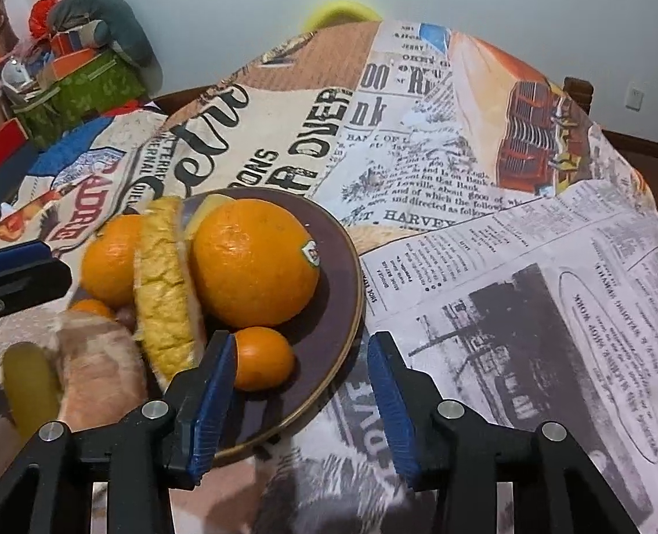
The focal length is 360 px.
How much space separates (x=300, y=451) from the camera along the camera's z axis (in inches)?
5.65

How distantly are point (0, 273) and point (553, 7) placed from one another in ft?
5.05

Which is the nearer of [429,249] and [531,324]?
[531,324]

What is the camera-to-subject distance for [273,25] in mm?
1170

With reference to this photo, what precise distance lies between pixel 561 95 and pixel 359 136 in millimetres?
305

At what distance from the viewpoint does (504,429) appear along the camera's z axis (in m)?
0.07

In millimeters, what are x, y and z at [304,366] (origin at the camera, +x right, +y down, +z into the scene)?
(-11, 46, 164)

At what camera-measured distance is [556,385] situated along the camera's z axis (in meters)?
0.15

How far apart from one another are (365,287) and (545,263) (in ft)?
0.38

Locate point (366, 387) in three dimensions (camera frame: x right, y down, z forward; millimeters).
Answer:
(18, 57, 163)

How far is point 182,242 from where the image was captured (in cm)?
14.1

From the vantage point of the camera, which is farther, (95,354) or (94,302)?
(94,302)

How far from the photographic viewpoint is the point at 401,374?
0.314 feet

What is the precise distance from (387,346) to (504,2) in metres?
1.39

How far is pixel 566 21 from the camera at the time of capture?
873 millimetres

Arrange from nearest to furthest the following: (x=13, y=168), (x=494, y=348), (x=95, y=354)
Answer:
(x=95, y=354)
(x=494, y=348)
(x=13, y=168)

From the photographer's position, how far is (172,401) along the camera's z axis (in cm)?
8.1

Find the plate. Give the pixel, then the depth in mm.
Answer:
[344,278], 193 mm
